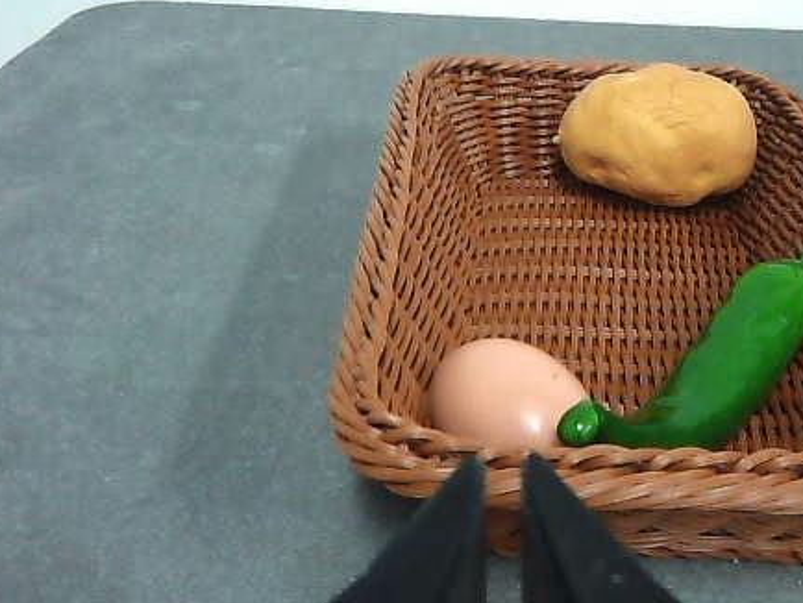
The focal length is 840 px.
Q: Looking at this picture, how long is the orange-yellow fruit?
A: 9.3 cm
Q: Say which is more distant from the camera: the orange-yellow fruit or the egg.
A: the orange-yellow fruit
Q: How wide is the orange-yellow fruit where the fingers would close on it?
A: 6.3 cm
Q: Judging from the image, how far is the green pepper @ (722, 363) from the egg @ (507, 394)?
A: 7.9 cm
